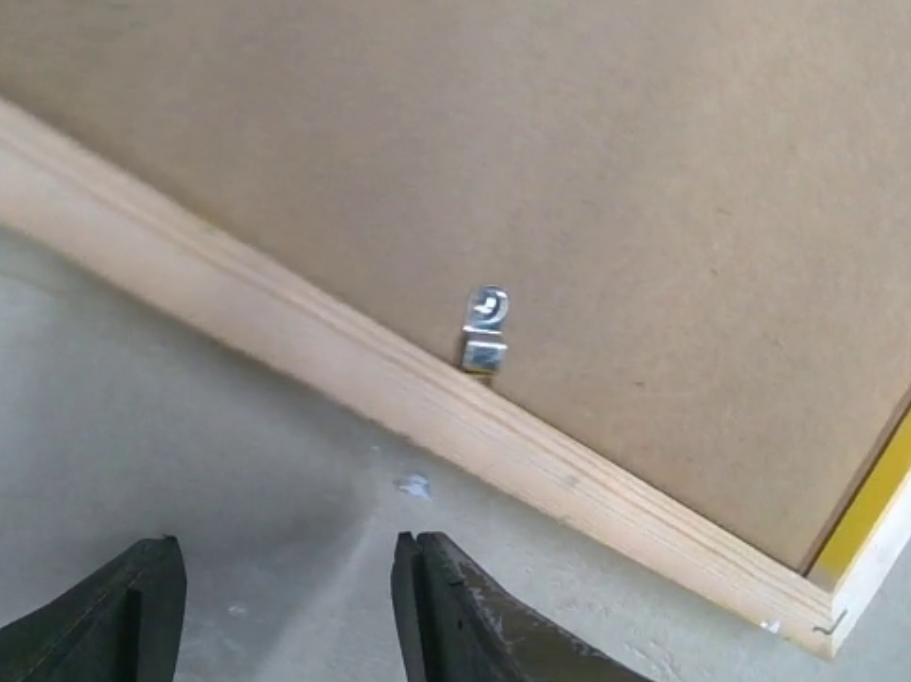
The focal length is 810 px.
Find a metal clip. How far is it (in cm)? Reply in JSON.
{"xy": [487, 304], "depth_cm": 15.1}
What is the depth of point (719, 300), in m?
0.171
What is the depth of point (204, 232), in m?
0.124
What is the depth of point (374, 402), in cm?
13.9
